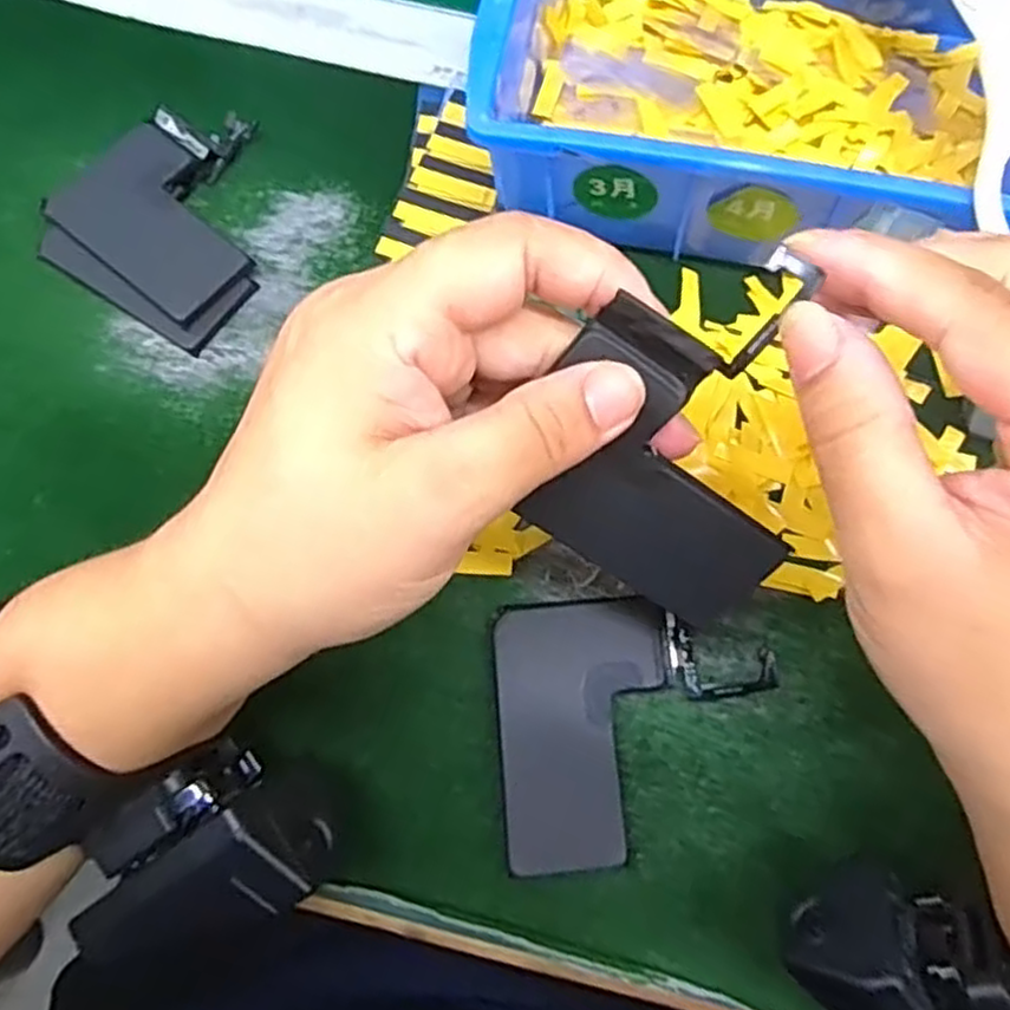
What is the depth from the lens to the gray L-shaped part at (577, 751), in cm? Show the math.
Edge pixels: (494, 684), (777, 684)
Actual span parallel to the image plane: about 8.7 cm
Apparent span = 777 - 494 = 283 px
Focal length: about 820 px
Distance from the camera = focal length * actual span / apparent span = 820 * 8.7 / 283 = 25.2 cm
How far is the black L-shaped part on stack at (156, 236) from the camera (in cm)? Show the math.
Edge pixels: (167, 109), (167, 340)
Actual span parallel to the image plane: about 8.6 cm
Apparent span = 340 - 109 = 231 px
Distance from the camera = focal length * actual span / apparent span = 820 * 8.6 / 231 = 30.5 cm
